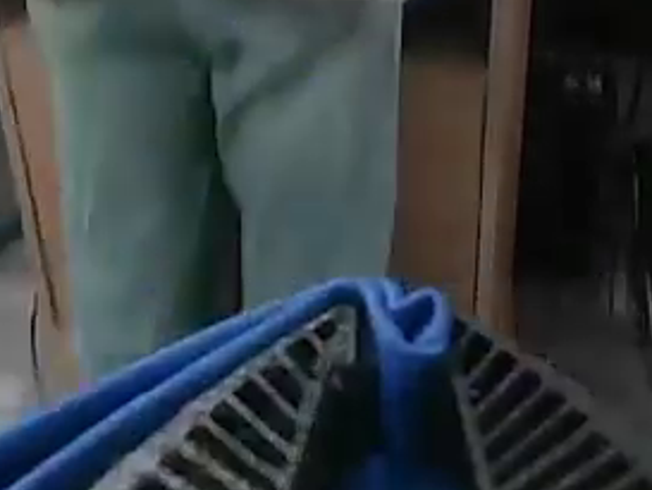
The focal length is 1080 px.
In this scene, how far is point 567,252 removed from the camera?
171.8 centimetres

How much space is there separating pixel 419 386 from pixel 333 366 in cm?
1.2

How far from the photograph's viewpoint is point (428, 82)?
1080mm

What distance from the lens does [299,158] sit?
93.3 cm

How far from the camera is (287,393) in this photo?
11.7 cm

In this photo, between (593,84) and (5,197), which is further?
(5,197)

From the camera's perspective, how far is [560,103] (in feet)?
5.143

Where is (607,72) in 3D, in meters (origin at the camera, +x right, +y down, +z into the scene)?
(0.412, -0.252, 1.547)

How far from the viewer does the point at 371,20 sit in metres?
0.886

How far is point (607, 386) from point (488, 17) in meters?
0.680

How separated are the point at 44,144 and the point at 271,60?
1.312 ft

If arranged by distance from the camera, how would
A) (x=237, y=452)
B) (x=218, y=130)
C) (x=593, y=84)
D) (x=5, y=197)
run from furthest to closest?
1. (x=5, y=197)
2. (x=593, y=84)
3. (x=218, y=130)
4. (x=237, y=452)

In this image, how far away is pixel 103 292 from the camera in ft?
3.467

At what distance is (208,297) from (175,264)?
6.1 cm

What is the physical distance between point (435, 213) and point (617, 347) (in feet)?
1.793

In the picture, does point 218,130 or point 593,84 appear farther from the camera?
point 593,84

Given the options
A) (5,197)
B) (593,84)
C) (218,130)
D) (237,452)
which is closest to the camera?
(237,452)

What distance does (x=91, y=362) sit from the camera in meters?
1.100

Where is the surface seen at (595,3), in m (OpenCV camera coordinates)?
(0.383, -0.345, 1.502)

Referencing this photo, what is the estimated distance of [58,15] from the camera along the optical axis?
925 mm

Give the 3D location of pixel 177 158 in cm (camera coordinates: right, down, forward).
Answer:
(-13.1, -7.7, 99.0)

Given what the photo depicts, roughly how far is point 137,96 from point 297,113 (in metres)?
0.141

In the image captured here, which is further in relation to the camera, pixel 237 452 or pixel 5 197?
pixel 5 197
